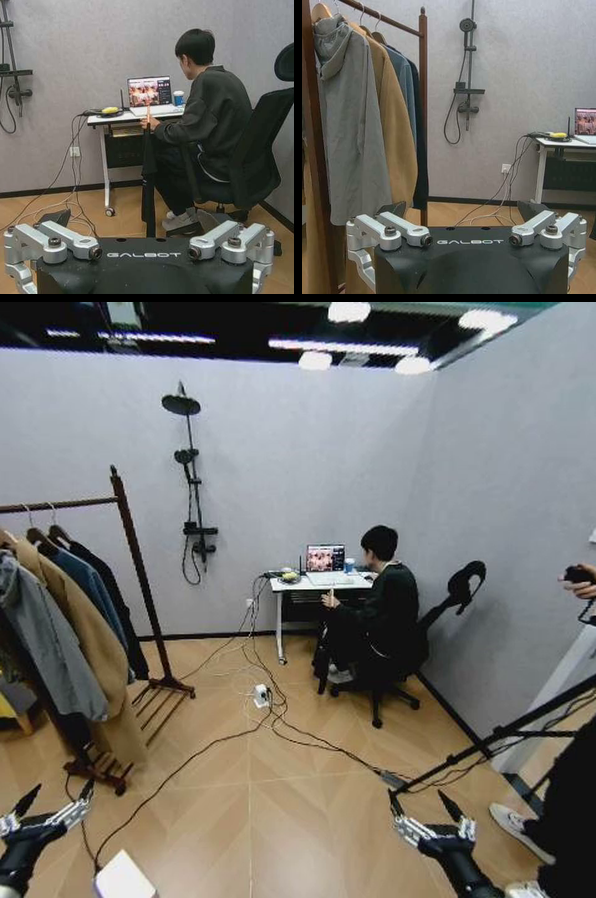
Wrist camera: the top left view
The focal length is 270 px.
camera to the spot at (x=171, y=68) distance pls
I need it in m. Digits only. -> 2.362
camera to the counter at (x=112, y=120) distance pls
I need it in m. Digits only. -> 1.873
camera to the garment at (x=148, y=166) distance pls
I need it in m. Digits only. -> 1.437
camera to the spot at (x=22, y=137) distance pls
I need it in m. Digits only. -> 2.304
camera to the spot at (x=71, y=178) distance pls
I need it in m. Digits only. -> 2.471
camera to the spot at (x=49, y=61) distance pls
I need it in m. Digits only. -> 2.178
